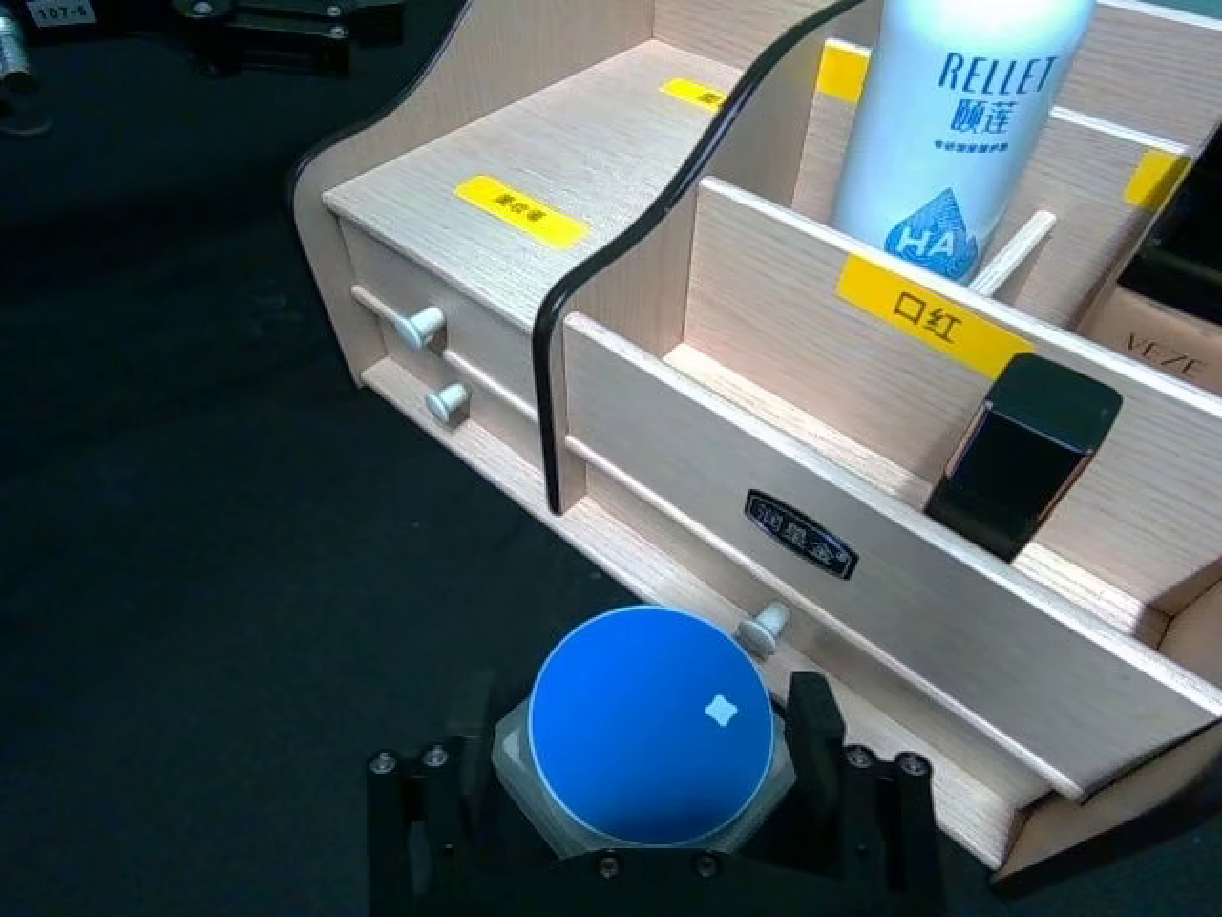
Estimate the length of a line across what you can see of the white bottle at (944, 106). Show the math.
Physical span ≈ 4.3 cm
Endpoints: (867, 73), (1033, 145)
Span in the image = √((1033 - 867)² + (145 - 73)²) = 181 px
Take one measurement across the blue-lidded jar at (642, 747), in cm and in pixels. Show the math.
Physical span ≈ 6.6 cm
Endpoints: (539, 832), (750, 659)
Span in the image = √((750 - 539)² + (832 - 659)²) = 273 px
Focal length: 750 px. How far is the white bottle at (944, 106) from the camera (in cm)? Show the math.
Depth = focal length · physical span / span in the image = 750 · 4.3 / 181 = 17.8 cm
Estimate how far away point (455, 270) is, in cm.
22.3
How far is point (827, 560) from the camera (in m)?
0.18
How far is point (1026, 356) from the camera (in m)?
0.14
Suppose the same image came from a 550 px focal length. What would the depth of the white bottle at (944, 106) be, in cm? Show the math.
Depth = focal length · physical span / span in the image = 550 · 4.3 / 181 = 13.1 cm
